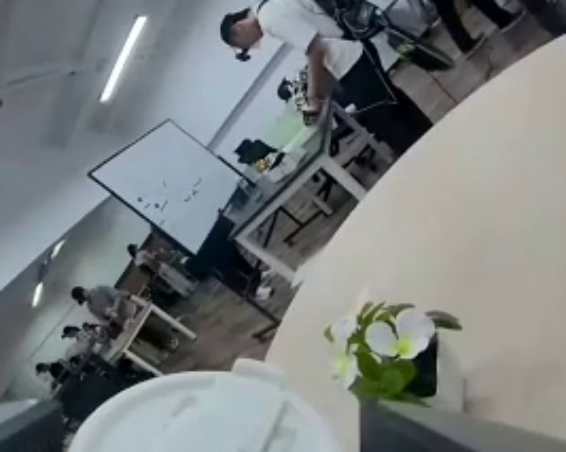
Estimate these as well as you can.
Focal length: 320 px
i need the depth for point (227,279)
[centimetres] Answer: Roughly 211.8cm
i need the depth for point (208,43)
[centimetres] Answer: Roughly 413.3cm
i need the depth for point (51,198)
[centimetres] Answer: Roughly 322.5cm
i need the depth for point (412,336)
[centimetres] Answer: Roughly 24.8cm
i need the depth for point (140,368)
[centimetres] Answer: Roughly 279.1cm
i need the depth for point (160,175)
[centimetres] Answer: Roughly 215.4cm
